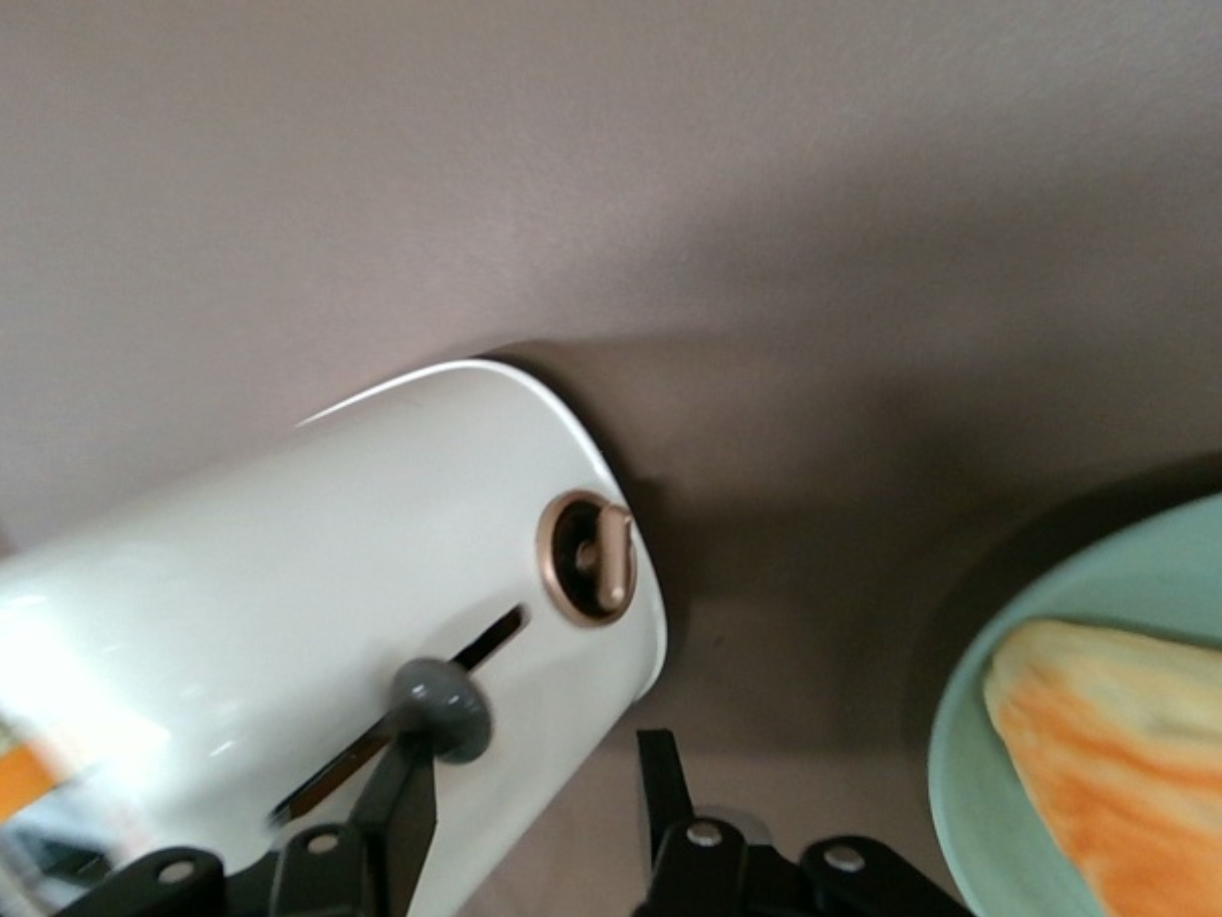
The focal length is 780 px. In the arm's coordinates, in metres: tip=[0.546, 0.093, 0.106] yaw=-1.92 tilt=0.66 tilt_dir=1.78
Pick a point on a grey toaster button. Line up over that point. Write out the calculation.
Grey toaster button: at (441, 704)
Going straight down, the gripper lands at: (750, 522)
Offset right in the picture ≈ -0.019 m
Offset up in the picture ≈ 0.009 m (measured in the arm's xy plane; from this camera angle, the point appears below the landing spot)
Picture right, in the arm's axes = (cos(yaw), sin(yaw)) = (cos(-1.92), sin(-1.92)) = (-0.342, -0.940)
Picture up, in the arm's axes = (-sin(yaw), cos(yaw)) = (0.940, -0.342)
Move = offset right * picture right + offset up * picture up = -0.019 * (-0.342, -0.940) + 0.009 * (0.940, -0.342) = (0.015, 0.015) m
Target = tip + move = (0.546, 0.093) + (0.015, 0.015) = (0.561, 0.108) m
Distance to move = sqrt(0.015^2 + 0.015^2) = 0.021 m
Already lined up (within 0.02 m)? 0.021 >= 0.02, so no
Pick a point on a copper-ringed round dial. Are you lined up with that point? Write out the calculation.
Copper-ringed round dial: at (589, 560)
Going straight down, the gripper lands at: (750, 522)
Offset right in the picture ≈ -0.026 m
Offset up in the picture ≈ 0.005 m (measured in the arm's xy plane; from this camera angle, the point appears below the landing spot)
Picture right, in the arm's axes = (cos(yaw), sin(yaw)) = (cos(-1.92), sin(-1.92)) = (-0.342, -0.940)
Picture up, in the arm's axes = (-sin(yaw), cos(yaw)) = (0.940, -0.342)
Move = offset right * picture right + offset up * picture up = -0.026 * (-0.342, -0.940) + 0.005 * (0.940, -0.342) = (0.014, 0.023) m
Target = tip + move = (0.546, 0.093) + (0.014, 0.023) = (0.560, 0.116) m
Distance to move = sqrt(0.014^2 + 0.023^2) = 0.027 m
Lined up (within 0.02 m)? 0.027 >= 0.02, so no
